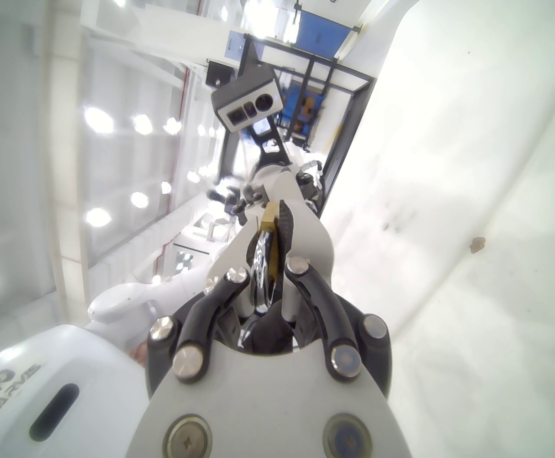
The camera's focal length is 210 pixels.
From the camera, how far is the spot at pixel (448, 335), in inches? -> About 6.3 in
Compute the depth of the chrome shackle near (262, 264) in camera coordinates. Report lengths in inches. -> About 4.2 in
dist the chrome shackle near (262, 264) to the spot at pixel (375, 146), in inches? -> About 15.3 in
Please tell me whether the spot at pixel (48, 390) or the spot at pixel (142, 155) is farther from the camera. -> The spot at pixel (142, 155)
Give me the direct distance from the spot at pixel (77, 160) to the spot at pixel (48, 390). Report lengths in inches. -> About 140.7 in
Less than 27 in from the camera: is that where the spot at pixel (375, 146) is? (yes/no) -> Yes
